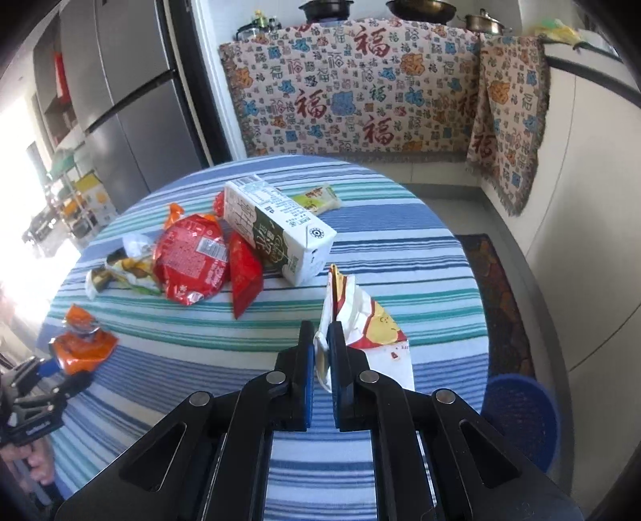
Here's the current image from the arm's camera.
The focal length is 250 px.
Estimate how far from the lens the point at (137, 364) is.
~0.17 m

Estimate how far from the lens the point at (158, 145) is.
~0.83 m

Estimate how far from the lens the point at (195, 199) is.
~0.36 m

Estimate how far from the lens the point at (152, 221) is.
~0.34 m

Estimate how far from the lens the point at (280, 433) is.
~0.13 m

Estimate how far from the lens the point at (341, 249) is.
~0.23 m

